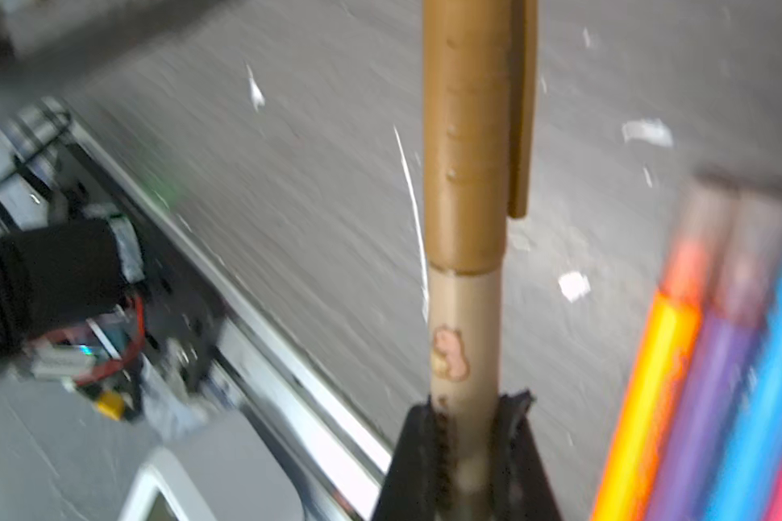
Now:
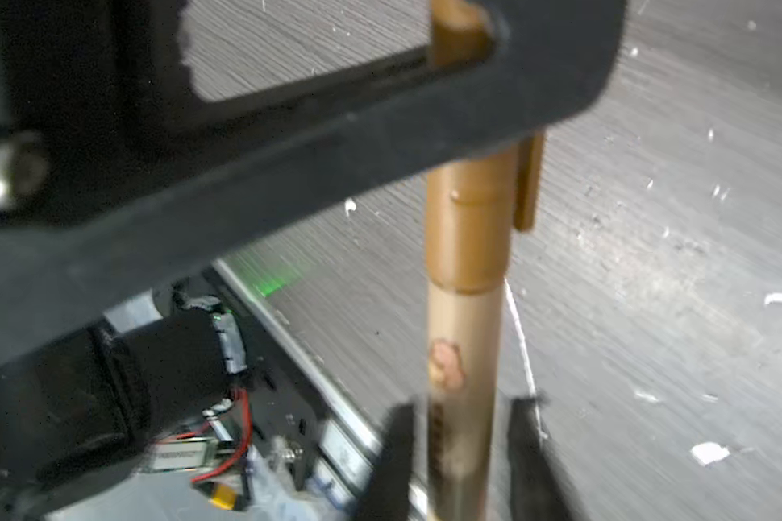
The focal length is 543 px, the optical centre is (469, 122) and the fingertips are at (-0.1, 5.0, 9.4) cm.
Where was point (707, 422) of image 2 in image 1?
[572, 255]
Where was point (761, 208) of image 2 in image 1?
[621, 50]
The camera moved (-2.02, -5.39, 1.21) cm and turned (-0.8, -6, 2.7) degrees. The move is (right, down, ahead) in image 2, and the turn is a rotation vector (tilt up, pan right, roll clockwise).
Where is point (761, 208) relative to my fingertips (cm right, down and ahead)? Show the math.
Match in image 1: (621, 50)
Lens distortion: small
With the camera's turn undone = (621, 50) rotated by (0.8, 6, -2.7) degrees = (681, 31)
Parallax in y = 31 - 208 = -177 px
Pixels from centre = 31 - 122 = -91 px
Depth = (focal length * move down - pixels from centre * move ahead) / parallax = (543 * (-5.39) - (-91) * 1.21) / (-177) = (-2926.77 - (-110.11)) / (-177) = -2816.66 / (-177) = 15.9 cm
Right of the camera = (x - centre x) * depth / focal length = (761 - 469) * 15.9 / 543 = 8.6 cm
Down from the camera = (y - centre y) * depth / focal length = (208 - 122) * 15.9 / 543 = 2.5 cm
From the fingertips = (right, down, depth) - fingertips = (8.6, 2.5, 15.9) - (-0.1, 5.0, 9.4) = (8.7, -2.5, 6.5) cm
Between the fingers? no
